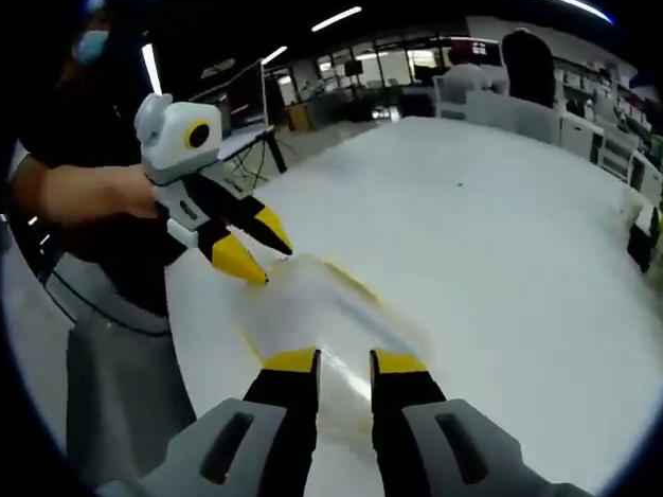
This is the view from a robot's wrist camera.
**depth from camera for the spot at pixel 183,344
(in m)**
0.275

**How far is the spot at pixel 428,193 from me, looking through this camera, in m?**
0.391

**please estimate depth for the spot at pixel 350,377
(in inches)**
7.7

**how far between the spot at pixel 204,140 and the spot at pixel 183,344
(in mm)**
297

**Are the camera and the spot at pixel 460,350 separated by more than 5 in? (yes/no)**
yes

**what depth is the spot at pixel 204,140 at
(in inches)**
6.3

